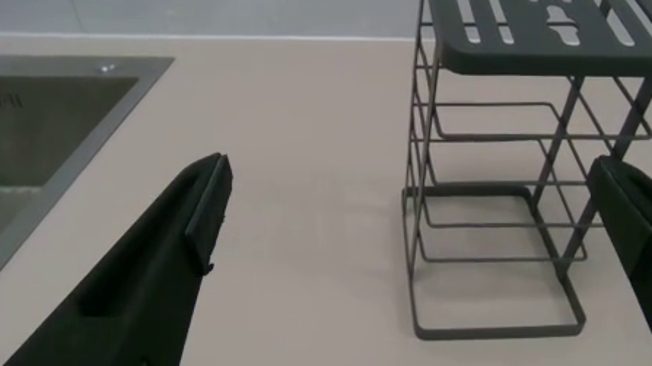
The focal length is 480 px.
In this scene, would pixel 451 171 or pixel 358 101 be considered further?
pixel 358 101

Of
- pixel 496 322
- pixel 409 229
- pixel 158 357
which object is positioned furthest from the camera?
pixel 409 229

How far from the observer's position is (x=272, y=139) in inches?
20.04

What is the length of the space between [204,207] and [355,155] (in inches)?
14.66

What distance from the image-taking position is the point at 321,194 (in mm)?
435

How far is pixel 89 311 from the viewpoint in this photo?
8.6 centimetres

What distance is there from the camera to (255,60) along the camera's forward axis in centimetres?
66.0

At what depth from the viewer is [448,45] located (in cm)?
20.1

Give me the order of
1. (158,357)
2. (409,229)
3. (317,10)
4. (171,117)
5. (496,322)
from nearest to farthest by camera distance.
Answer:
(158,357) → (496,322) → (409,229) → (171,117) → (317,10)

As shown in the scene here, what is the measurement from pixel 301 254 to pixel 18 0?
2.064ft

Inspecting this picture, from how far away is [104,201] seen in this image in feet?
1.468

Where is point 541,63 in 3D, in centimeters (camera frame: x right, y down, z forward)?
(9.1, -5.0, 19.6)

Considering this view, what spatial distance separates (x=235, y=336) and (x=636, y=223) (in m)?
0.277

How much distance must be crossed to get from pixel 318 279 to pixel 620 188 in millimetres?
271

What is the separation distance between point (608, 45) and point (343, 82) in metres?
0.422

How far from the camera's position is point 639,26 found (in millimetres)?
211

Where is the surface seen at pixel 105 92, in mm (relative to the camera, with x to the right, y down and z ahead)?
(-274, -112, 642)

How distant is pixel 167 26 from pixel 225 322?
1.759 feet

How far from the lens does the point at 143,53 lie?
69.5 centimetres

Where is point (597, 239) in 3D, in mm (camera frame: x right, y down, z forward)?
(222, 47, 369)

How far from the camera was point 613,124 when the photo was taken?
1.628 feet

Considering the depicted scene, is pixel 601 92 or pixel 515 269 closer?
pixel 515 269

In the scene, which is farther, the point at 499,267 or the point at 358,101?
the point at 358,101
